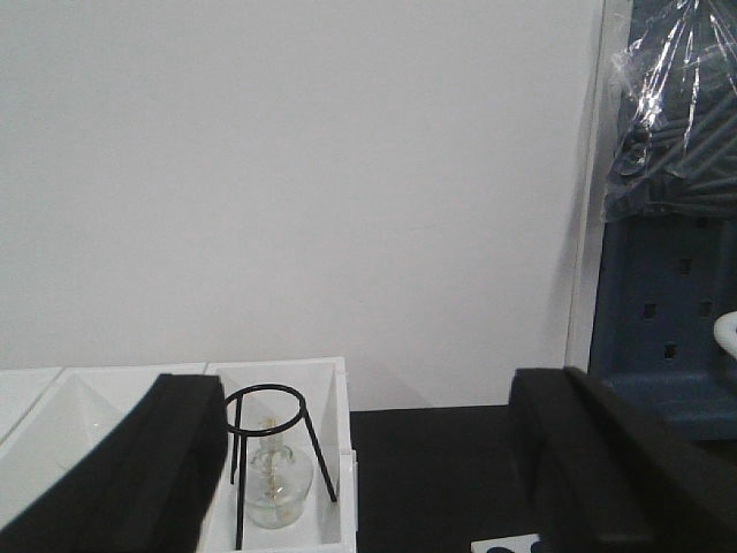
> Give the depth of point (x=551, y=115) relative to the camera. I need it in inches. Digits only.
25.7
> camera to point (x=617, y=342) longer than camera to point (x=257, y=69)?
yes
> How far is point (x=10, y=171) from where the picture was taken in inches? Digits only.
25.0
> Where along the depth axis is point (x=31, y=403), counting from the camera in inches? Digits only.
22.9
